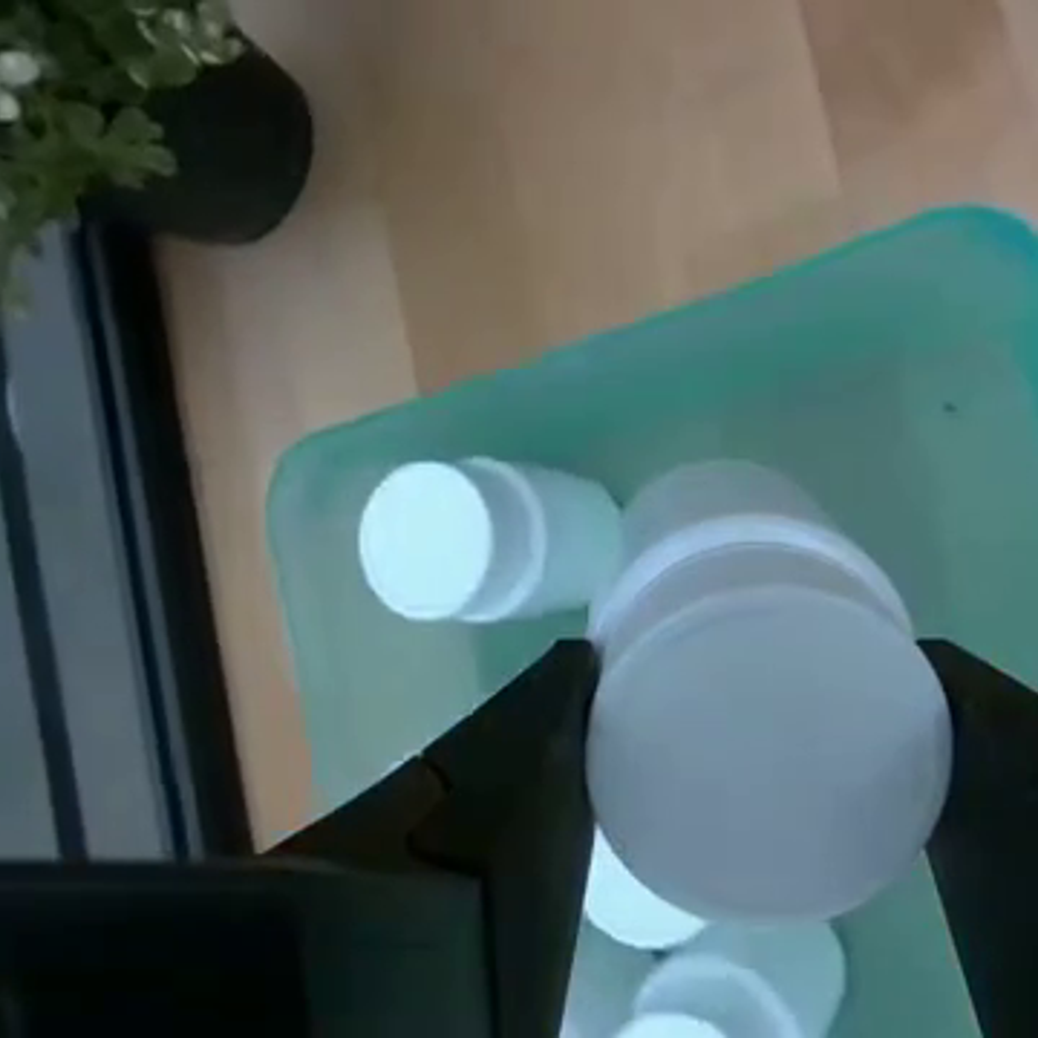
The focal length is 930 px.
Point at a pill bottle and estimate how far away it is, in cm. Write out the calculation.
Location: (765, 733)
Opposite edges: (598, 690), (941, 690)
Span in the image = 941 − 598 = 343 px
True span ≈ 3.2 cm
Distance from the camera = focal length × true span ÷ span in the image = 930 × 3.2 ÷ 343 = 8.7 cm
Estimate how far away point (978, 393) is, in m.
0.23
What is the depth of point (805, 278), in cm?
18.5
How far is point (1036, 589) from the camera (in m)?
0.23
